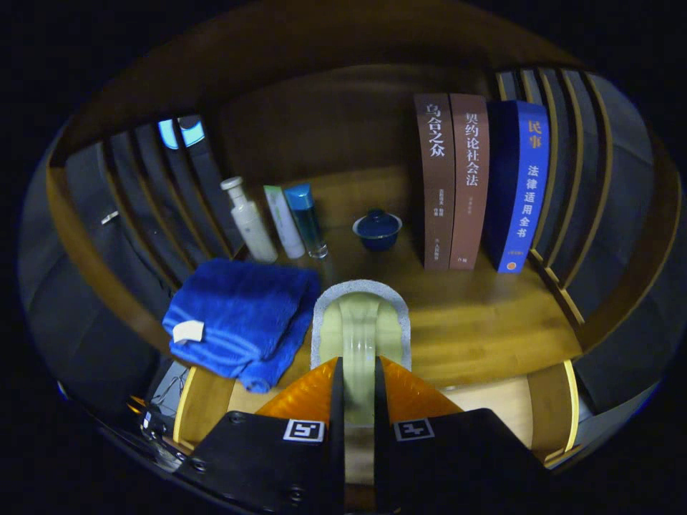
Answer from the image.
**Camera-to-point x=335, y=210 range?
A: 8.9in B: 18.3in C: 4.4in D: 2.1in**
B: 18.3in

**I want to know how far point x=257, y=176 is from the camera.
A: 25.3in B: 16.8in**
B: 16.8in

**distance camera point x=301, y=150
A: 98.5in B: 28.3in C: 52.8in D: 15.1in**
D: 15.1in

**Depth ordering question: point x=315, y=286 in front of point x=320, y=248 relative to the camera?
A: Yes B: No**
A: Yes

**distance from camera to point x=266, y=160?
A: 15.9in B: 5.3in C: 9.2in D: 3.1in**
A: 15.9in

**how far away is point x=257, y=176 from point x=266, y=160
A: 0.9in B: 3.4in C: 1.7in**
C: 1.7in

**How far is point x=432, y=418 from where the picture was taken?
A: 2.3in B: 1.2in C: 4.3in D: 8.2in**
A: 2.3in

**I'd like to know the distance between point x=320, y=248 and point x=315, y=286.
A: 6.8in B: 1.7in C: 2.7in D: 4.3in**
D: 4.3in

